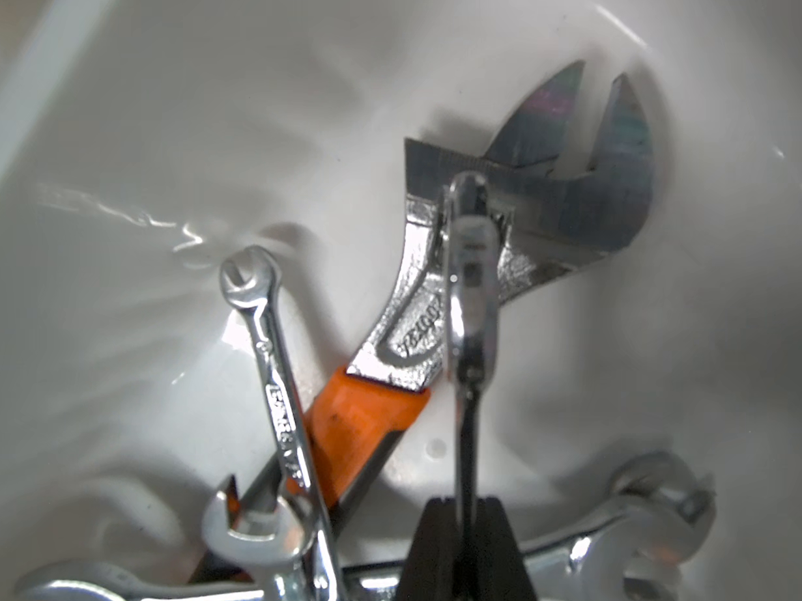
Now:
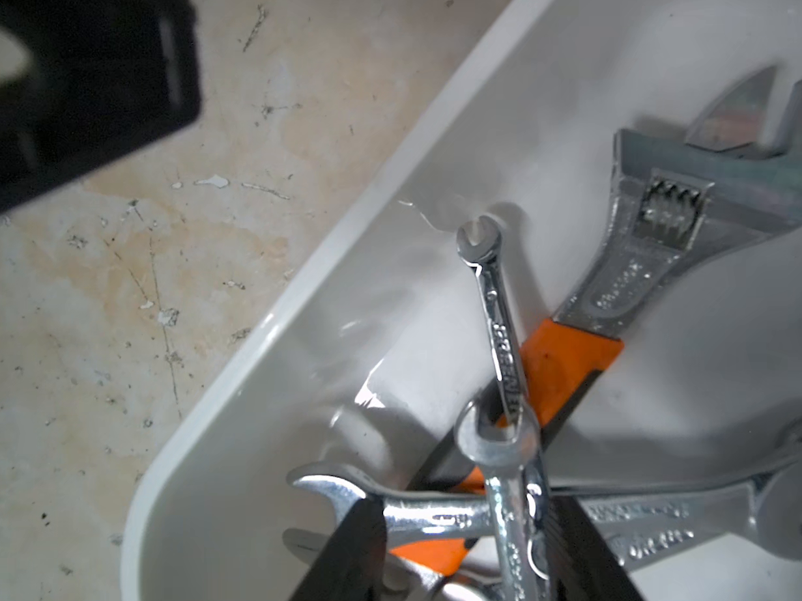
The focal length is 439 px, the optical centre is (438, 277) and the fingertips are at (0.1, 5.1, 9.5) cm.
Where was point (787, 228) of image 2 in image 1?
[600, 259]
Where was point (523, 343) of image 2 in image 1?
[307, 403]
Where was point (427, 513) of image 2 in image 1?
out of view
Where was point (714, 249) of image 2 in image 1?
[523, 285]
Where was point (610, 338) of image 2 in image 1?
[412, 391]
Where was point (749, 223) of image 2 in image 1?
[558, 254]
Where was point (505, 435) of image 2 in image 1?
[268, 528]
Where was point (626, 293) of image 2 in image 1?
[427, 338]
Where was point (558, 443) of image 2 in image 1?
[367, 512]
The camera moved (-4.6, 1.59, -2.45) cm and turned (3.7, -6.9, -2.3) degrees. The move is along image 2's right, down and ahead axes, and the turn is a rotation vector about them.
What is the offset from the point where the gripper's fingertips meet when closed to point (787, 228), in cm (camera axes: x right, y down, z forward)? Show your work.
Match in image 1: (600, 259)
Lens distortion: small
With the camera's turn undone = (600, 259) rotated by (-3.7, 6.9, 2.3) degrees = (663, 295)
Disparity in x = 663 − 787 = -124 px
Pixels from centre = 663 − 438 = 225 px
Depth = (focal length × move right − pixels from centre × move ahead) ÷ disparity = (439 × (-4.6) − 225 × (-2.45)) ÷ (-124) = (-2019.4 − (-551.25)) ÷ (-124) = -1468.15 ÷ (-124) = 11.8 cm
Right of the camera = (x − centre x) × depth ÷ focal length = (787 − 438) × 11.8 ÷ 439 = 9.4 cm
Down from the camera = (y − centre y) × depth ÷ focal length = (228 − 277) × 11.8 ÷ 439 = -1.3 cm
From the fingertips = (right, down, depth) − fingertips = (9.4, -1.3, 11.8) − (0.1, 5.1, 9.5) = (9.3, -6.4, 2.3) cm
Between the fingers? no
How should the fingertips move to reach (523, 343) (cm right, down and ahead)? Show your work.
Match in image 1: (307, 403)
Lens distortion: small
With the camera's turn undone = (307, 403) rotated by (-3.7, 6.9, 2.3) degrees = (355, 426)
Disparity in x = 355 − 523 = -168 px
Pixels from centre = 355 − 438 = -83 px
Depth = (focal length × move right − pixels from centre × move ahead) ÷ disparity = (439 × (-4.6) − (-83) × (-2.45)) ÷ (-168) = (-2019.4 − 203.35) ÷ (-168) = -2222.75 ÷ (-168) = 13.2 cm
Right of the camera = (x − centre x) × depth ÷ focal length = (523 − 438) × 13.2 ÷ 439 = 2.6 cm
Down from the camera = (y − centre y) × depth ÷ focal length = (343 − 277) × 13.2 ÷ 439 = 2.0 cm
From the fingertips = (right, down, depth) − fingertips = (2.6, 2.0, 13.2) − (0.1, 5.1, 9.5) = (2.5, -3.1, 3.7) cm
Between the fingers? no
